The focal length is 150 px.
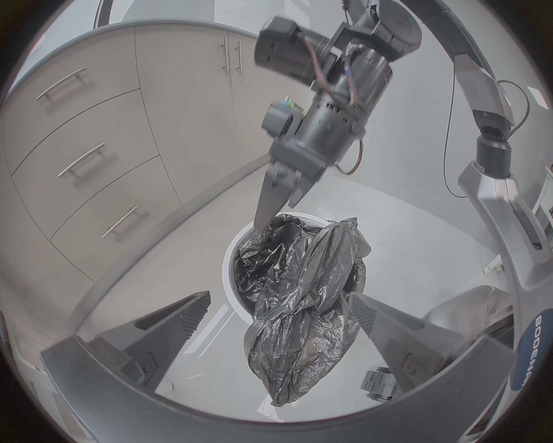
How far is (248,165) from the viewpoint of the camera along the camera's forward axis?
35.96 inches

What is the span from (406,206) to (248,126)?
100.8 centimetres

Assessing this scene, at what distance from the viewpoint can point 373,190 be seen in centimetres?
79.8

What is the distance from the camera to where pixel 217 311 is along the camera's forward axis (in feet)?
1.240

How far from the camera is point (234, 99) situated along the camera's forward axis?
555mm

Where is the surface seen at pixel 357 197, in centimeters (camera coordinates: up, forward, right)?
(13.3, 75.1, 43.8)

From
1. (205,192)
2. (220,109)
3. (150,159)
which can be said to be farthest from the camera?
(205,192)

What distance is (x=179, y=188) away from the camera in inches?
20.88

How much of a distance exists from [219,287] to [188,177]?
0.452 metres

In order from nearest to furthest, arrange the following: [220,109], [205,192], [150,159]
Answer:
[150,159], [220,109], [205,192]

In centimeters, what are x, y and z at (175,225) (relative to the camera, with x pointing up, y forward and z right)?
(-1.8, 60.9, -46.9)

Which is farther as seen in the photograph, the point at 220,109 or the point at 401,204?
the point at 401,204

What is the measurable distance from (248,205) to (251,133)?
41.7 cm

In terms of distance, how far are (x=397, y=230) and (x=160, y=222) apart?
103.3 cm

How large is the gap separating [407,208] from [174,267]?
1.183 metres

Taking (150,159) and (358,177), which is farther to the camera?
(358,177)

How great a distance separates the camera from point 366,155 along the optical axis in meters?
0.733

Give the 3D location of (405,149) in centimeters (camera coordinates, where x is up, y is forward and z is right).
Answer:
(37.9, 58.8, 67.8)

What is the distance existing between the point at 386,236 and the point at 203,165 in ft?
2.826

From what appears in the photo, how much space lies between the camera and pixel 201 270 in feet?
1.558

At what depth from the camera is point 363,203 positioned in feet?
2.342

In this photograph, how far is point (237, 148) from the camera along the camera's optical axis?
2.411ft

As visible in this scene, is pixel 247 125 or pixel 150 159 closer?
pixel 150 159
